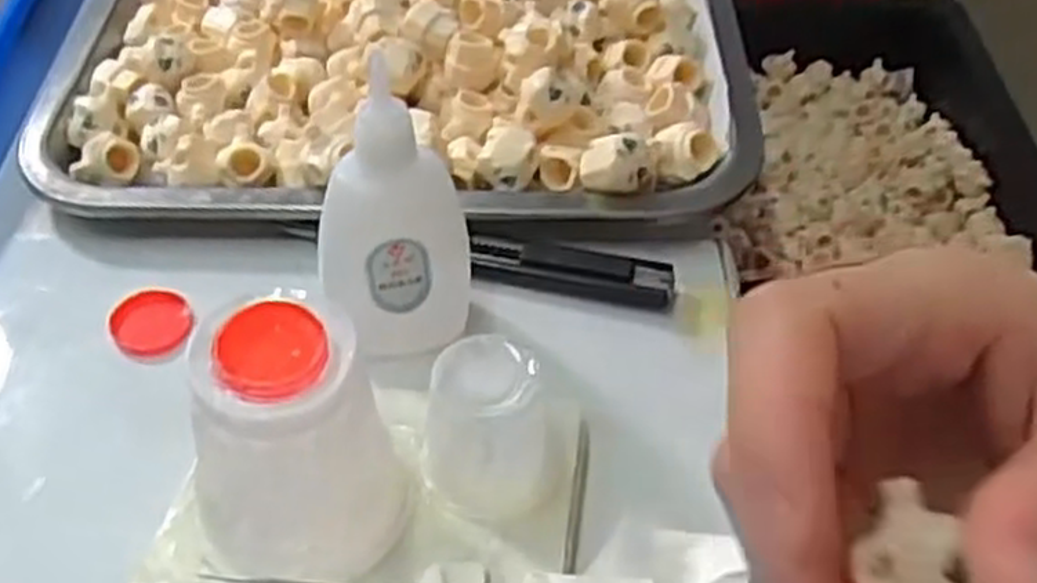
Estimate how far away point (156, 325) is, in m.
0.34
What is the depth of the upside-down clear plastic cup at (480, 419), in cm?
27.4
